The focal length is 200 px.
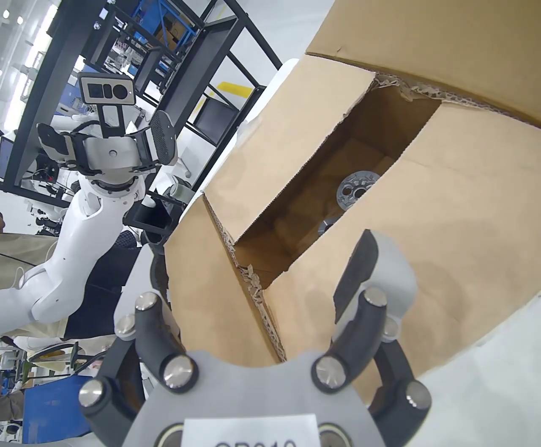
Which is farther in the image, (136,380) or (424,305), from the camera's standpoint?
(424,305)

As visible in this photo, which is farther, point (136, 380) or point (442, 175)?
point (442, 175)

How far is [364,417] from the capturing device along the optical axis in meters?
0.05

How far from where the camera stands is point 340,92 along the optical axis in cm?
19.4

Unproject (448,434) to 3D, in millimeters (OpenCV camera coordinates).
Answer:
(195, 218, 194)

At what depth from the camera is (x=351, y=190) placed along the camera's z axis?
27.3 cm

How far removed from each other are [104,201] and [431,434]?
0.55 m

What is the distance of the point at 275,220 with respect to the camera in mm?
405

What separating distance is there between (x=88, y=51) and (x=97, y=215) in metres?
1.48

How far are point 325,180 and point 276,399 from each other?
1.117 feet

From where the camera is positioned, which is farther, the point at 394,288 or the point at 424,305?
the point at 424,305

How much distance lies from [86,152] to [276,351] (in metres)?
0.30

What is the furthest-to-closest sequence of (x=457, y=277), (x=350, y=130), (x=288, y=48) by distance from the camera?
(x=288, y=48) > (x=350, y=130) > (x=457, y=277)

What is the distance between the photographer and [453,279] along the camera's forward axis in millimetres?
111

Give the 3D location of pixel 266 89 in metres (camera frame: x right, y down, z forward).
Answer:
(0.003, -0.394, 0.571)

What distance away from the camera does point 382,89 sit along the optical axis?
0.596 feet

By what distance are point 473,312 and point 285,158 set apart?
18.8cm

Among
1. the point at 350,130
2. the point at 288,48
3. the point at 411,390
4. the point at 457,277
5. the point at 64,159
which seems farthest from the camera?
the point at 288,48

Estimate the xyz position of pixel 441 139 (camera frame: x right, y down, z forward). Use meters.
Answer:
(0.120, -0.060, 0.132)

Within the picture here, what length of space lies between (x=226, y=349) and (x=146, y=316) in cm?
15.1

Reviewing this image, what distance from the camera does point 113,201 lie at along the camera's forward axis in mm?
346

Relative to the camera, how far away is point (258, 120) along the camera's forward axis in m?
0.27

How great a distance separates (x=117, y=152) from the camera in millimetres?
246
